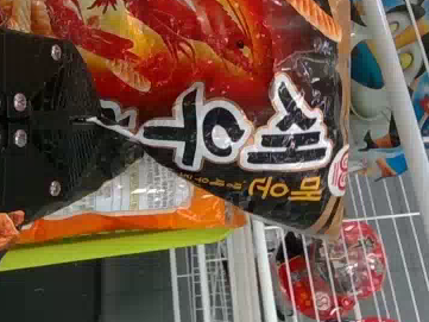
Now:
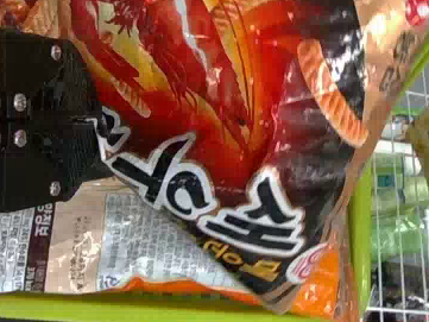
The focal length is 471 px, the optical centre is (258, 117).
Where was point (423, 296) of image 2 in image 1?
hidden
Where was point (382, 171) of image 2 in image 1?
hidden
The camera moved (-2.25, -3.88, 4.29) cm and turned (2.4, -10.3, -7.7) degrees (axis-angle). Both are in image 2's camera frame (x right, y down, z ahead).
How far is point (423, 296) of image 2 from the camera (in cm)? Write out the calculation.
Match in image 1: hidden, so can't triangulate
Depth ≈ 67.8 cm
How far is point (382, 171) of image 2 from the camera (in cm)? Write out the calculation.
Match in image 1: hidden, so can't triangulate
Depth ≈ 73.4 cm
